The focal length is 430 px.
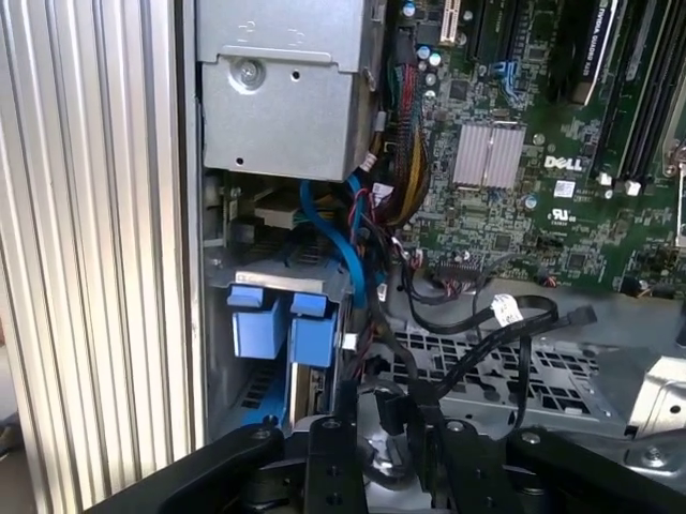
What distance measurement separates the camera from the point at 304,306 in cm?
20.7

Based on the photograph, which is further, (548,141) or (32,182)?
(32,182)

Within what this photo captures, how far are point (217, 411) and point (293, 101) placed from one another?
0.190 meters

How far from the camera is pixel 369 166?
1.015ft

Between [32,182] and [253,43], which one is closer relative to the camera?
[253,43]

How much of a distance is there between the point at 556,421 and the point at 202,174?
10.38 inches

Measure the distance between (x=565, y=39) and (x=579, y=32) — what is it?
0.076 feet

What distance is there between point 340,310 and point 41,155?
336 millimetres

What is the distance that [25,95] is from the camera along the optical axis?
0.360 metres

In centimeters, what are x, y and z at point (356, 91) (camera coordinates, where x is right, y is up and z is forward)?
(0.5, 7.0, 17.3)

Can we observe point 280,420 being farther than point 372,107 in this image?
Yes

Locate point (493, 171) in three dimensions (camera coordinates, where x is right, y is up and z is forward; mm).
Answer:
(106, 64, 300)

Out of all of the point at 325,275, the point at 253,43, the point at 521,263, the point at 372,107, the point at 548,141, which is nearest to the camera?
the point at 253,43

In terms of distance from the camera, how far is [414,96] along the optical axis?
229 millimetres

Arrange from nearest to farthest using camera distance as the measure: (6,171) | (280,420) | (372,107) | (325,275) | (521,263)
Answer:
(325,275)
(372,107)
(280,420)
(521,263)
(6,171)

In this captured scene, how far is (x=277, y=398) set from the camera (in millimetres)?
294

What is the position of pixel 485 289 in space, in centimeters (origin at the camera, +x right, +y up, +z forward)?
(11.7, -2.3, 35.0)

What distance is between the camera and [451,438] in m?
0.102

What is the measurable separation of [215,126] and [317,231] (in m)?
0.104

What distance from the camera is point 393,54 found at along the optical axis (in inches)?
9.18

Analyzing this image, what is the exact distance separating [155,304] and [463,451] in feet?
1.244

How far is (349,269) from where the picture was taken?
0.248 meters

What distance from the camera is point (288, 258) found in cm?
23.3
